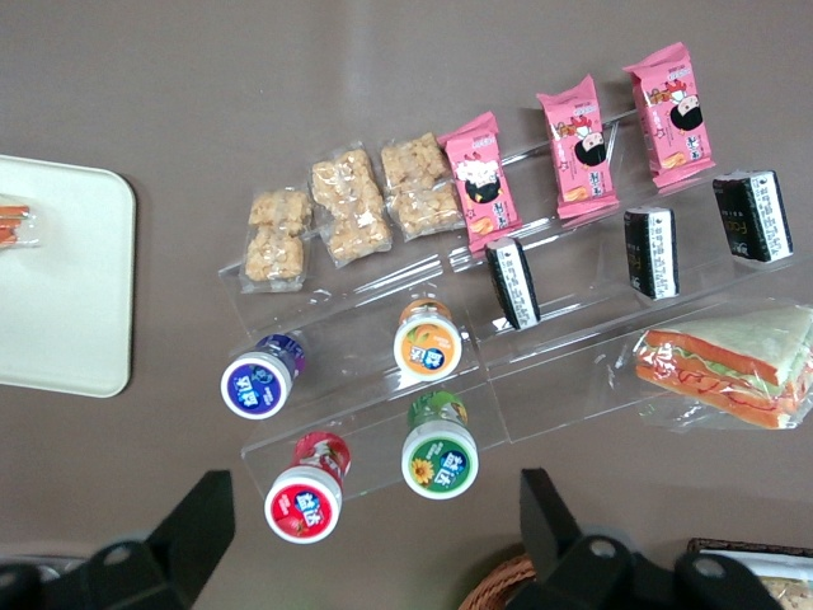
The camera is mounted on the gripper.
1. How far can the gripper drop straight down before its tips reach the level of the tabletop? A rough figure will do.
41 cm.
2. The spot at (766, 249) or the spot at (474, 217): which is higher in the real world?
The spot at (766, 249).
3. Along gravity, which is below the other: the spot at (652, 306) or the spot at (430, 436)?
The spot at (652, 306).
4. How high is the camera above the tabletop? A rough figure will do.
55 cm.
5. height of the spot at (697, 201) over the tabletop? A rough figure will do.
0 cm.
